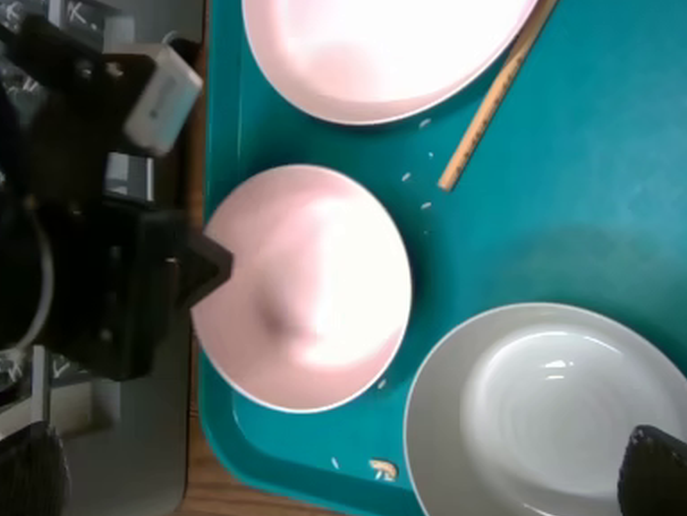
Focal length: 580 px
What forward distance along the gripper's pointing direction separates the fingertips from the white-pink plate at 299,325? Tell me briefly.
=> Approx. 8.6 inches.
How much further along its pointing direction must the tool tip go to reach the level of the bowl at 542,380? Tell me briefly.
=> Around 5.8 inches forward.
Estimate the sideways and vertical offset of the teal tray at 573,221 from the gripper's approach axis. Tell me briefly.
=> Go 4.2 inches right and 1.2 inches down.
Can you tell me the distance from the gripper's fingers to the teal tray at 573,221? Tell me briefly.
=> The fingertips are 8.2 inches from the teal tray at 573,221.
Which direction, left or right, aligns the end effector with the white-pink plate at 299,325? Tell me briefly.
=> For the white-pink plate at 299,325, it's left.
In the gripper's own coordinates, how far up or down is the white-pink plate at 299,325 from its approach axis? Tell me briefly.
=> Go 4.5 inches down.
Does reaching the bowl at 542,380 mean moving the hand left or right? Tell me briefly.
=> Looks like right.
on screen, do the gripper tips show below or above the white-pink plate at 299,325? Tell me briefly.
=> In the frame, the gripper tips are below the white-pink plate at 299,325.
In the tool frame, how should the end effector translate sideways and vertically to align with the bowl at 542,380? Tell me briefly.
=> Go 3.7 inches right and 3.9 inches down.
